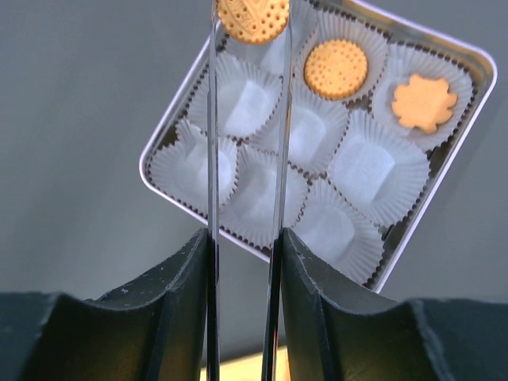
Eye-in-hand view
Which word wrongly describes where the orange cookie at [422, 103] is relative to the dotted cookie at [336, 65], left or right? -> left
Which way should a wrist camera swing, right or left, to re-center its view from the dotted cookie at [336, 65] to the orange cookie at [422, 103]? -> right
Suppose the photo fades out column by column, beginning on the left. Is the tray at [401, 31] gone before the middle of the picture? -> no
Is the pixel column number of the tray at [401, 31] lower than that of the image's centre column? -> no
